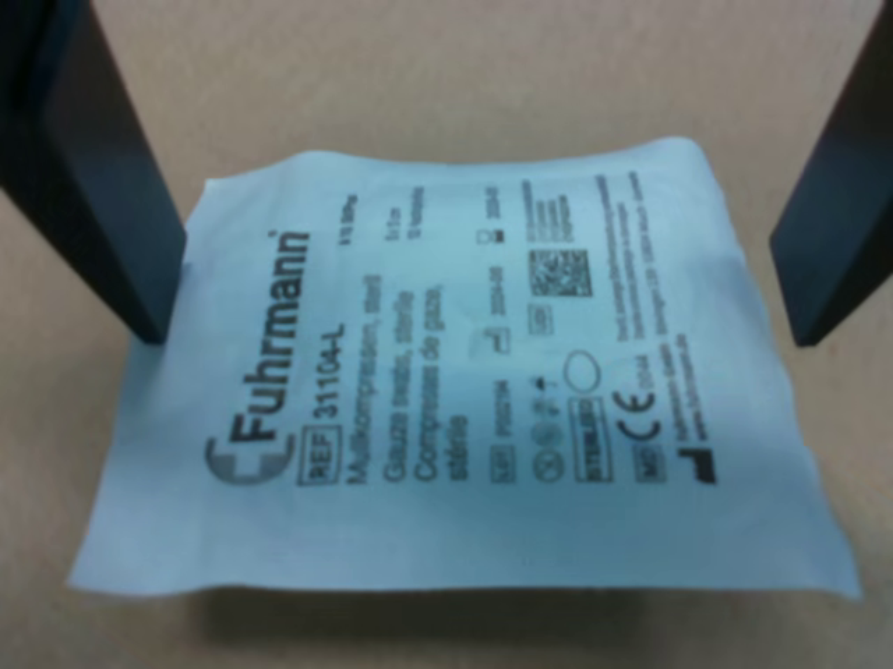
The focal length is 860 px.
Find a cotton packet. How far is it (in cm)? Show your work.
Location: (461, 404)
Opposite edges: (129, 366), (782, 368)
Apparent size = √((782 − 129)² + (368 − 366)²) = 653 px
Real size ≈ 8.3 cm
Distance = focal length × real size / apparent size = 860 × 8.3 / 653 = 10.9 cm
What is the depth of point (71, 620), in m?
0.116
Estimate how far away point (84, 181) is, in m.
0.089
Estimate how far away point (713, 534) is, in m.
0.095
